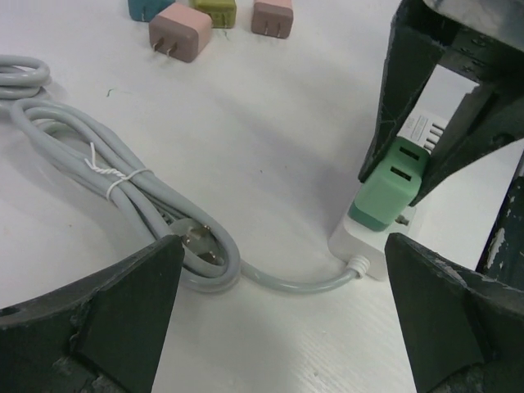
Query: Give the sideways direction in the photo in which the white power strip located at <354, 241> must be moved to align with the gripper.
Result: left
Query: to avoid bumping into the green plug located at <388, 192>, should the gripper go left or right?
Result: left
